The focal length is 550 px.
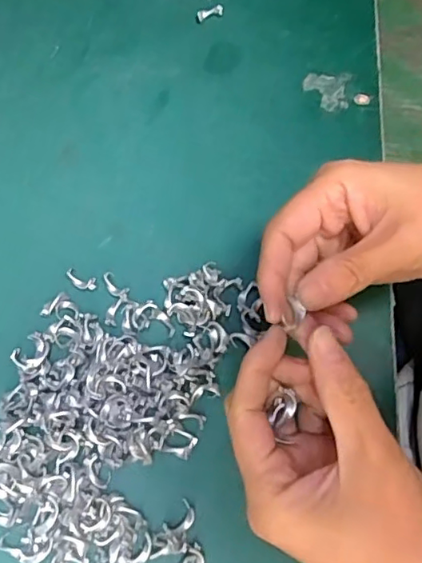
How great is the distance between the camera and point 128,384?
0.311 m

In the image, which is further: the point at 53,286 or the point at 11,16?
the point at 11,16

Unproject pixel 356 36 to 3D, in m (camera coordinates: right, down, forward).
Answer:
(0.103, -0.179, 0.399)

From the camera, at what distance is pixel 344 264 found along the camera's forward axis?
24.6cm

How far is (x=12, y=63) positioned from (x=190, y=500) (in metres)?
0.311

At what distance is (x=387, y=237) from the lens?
0.794ft

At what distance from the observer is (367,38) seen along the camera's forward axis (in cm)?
39.9

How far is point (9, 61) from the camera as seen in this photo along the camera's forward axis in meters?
0.373

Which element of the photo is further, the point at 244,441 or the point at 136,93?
the point at 136,93

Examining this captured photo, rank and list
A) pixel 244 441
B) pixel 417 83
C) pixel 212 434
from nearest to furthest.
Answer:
1. pixel 244 441
2. pixel 212 434
3. pixel 417 83

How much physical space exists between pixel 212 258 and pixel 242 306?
0.034m

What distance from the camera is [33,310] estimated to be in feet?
1.059

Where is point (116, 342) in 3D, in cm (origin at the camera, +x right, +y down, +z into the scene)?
(-5.6, 3.4, 31.6)

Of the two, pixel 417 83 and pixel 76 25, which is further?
pixel 417 83

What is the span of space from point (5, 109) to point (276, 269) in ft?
0.775

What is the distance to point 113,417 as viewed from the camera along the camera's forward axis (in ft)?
0.994

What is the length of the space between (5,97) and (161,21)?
12.9cm

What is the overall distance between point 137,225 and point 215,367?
0.331 feet

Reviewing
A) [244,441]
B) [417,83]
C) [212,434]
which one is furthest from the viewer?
[417,83]

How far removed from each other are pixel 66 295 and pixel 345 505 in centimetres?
19.2

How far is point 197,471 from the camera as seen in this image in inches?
12.12

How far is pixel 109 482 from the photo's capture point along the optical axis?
11.86 inches

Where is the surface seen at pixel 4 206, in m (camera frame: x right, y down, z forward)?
(-0.135, -0.049, 0.340)
